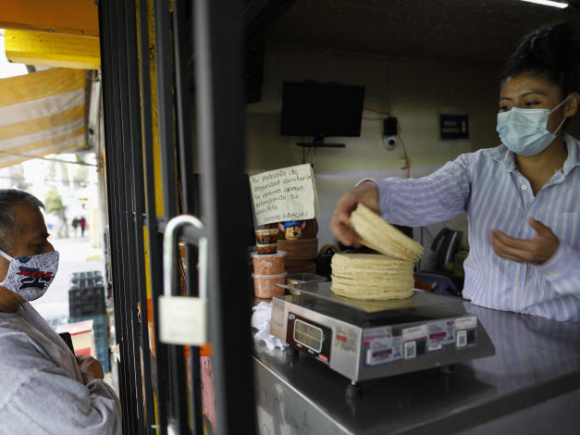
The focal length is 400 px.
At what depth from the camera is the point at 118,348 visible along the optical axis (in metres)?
2.21

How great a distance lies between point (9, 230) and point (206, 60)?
1362mm

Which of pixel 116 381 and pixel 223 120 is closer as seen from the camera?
pixel 223 120

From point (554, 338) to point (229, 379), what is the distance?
129 cm

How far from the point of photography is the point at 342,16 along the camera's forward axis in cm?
394

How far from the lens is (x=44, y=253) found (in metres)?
1.53

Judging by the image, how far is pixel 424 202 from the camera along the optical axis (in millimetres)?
1697

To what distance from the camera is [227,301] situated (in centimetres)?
48

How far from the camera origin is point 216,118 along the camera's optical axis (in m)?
0.45

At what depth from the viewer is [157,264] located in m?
1.00

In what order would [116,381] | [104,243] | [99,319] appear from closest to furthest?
[116,381] < [99,319] < [104,243]

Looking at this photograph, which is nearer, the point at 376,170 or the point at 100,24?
the point at 100,24

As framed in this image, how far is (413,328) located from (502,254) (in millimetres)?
558

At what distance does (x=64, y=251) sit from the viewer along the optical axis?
59.7 ft

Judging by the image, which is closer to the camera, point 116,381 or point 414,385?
point 414,385

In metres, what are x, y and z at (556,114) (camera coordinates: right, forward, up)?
(1.01, 1.53, 0.39)

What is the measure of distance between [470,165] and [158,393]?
152cm

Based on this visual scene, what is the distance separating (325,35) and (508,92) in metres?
3.32

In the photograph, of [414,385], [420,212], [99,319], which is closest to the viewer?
[414,385]

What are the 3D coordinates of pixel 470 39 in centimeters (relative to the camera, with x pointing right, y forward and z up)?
(212, 471, 209)

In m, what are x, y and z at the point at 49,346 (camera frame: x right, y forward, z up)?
(-0.88, 1.45, -0.47)

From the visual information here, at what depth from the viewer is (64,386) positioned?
119 centimetres

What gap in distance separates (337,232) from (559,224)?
931 millimetres
